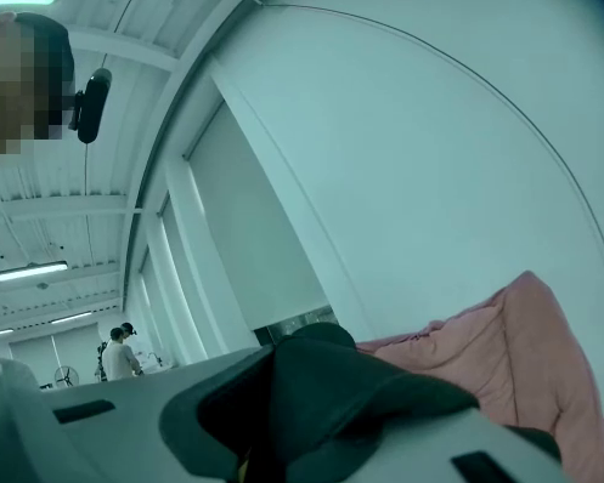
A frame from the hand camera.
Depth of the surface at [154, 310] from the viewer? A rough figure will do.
2.5 m
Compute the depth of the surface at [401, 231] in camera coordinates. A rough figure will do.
0.5 m
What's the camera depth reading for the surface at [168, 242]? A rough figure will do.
1.8 m
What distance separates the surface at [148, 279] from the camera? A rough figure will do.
2.5 m
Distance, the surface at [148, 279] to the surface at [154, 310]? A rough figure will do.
0.6 m
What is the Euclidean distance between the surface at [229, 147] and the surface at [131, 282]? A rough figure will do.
3.6 m
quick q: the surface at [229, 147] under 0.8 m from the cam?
No
